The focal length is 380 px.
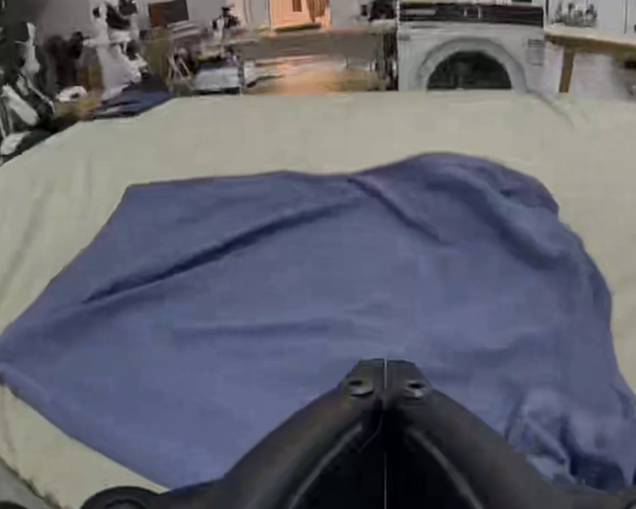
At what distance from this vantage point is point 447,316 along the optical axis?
305mm

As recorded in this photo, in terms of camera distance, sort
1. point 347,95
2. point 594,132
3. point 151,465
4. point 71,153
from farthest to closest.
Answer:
point 347,95, point 71,153, point 594,132, point 151,465

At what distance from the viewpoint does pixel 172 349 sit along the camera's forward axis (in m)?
0.31

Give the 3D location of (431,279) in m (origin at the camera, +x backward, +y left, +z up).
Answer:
(-0.345, -0.106, -0.025)

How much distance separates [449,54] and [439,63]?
0.06 metres

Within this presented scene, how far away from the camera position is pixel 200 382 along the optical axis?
0.933 ft

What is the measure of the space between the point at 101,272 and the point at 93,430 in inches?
8.14

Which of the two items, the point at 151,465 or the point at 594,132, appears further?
the point at 594,132

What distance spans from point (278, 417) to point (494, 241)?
267 millimetres

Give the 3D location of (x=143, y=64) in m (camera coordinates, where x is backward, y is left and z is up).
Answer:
(-3.437, 1.944, 1.910)

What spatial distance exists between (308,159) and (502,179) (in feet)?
1.08

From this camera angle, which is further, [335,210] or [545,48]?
[545,48]

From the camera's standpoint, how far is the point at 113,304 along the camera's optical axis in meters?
0.36

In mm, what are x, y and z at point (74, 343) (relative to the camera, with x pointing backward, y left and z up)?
(-322, 239, -93)

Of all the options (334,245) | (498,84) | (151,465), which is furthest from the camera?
(498,84)

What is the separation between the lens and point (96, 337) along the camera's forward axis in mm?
329

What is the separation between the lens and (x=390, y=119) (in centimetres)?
78.6

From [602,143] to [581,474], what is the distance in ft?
2.15

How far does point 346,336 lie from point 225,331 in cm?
10.5

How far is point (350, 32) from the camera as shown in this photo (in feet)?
4.50

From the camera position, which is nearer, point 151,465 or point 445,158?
point 151,465

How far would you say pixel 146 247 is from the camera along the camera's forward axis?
438 mm

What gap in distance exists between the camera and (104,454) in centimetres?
24.1
